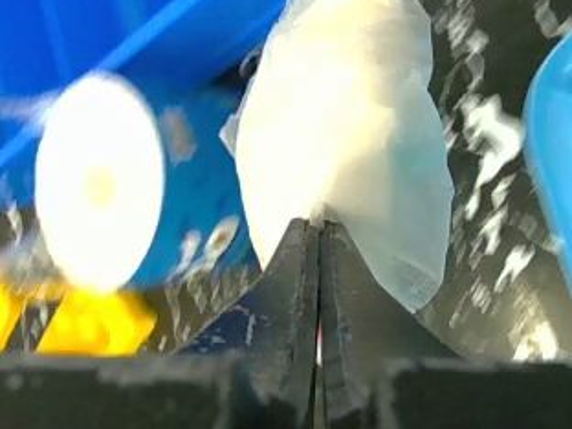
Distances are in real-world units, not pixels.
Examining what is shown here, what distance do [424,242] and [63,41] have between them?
0.395 metres

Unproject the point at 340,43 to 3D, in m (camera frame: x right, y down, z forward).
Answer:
(0.012, -0.039, 0.161)

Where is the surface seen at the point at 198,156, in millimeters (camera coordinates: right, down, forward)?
(-44, -30, 367)

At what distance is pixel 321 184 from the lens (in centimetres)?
14.6

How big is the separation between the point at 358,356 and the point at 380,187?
0.074 m

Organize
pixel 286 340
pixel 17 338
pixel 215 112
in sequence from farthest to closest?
pixel 17 338
pixel 215 112
pixel 286 340

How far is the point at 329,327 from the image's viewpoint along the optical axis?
0.302 ft

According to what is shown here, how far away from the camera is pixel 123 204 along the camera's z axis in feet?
1.200

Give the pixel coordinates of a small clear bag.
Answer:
(349, 120)

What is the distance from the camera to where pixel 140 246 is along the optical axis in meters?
0.359

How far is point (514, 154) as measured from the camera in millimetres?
335

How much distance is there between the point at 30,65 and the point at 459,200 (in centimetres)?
35.7

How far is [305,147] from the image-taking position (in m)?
0.152

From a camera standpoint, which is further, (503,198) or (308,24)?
(503,198)

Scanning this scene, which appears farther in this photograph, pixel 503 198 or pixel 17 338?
pixel 17 338

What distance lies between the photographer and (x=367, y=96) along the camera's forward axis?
154 mm

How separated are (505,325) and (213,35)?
0.709 ft

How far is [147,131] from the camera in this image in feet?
1.150
